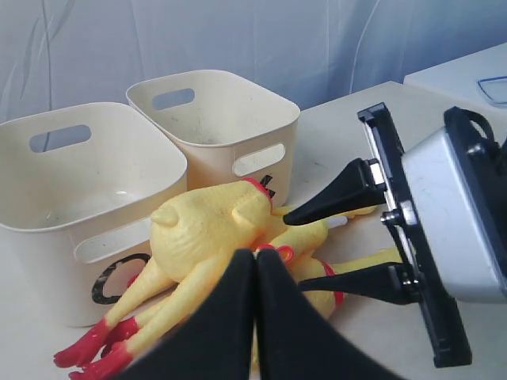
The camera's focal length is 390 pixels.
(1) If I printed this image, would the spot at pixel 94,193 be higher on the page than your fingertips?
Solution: Yep
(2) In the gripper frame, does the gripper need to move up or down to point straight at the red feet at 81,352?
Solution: Down
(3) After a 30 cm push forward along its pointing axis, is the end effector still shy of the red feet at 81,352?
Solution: Nope
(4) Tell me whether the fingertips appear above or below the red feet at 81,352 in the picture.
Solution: Above
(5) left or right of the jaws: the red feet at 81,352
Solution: Left
